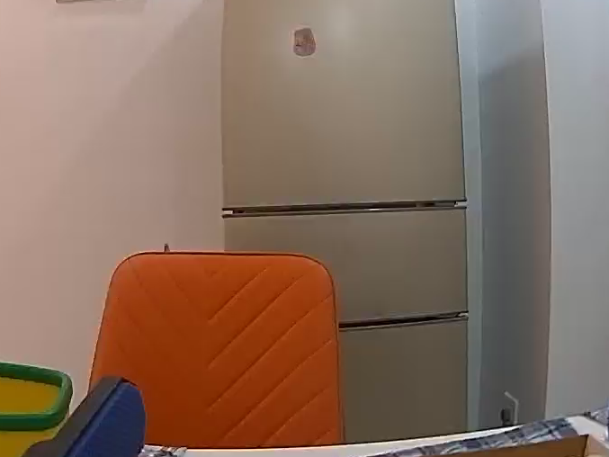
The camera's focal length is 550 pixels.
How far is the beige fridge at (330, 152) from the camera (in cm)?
116.7
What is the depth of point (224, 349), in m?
0.696
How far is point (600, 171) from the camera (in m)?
1.340
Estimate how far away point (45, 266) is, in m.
1.491
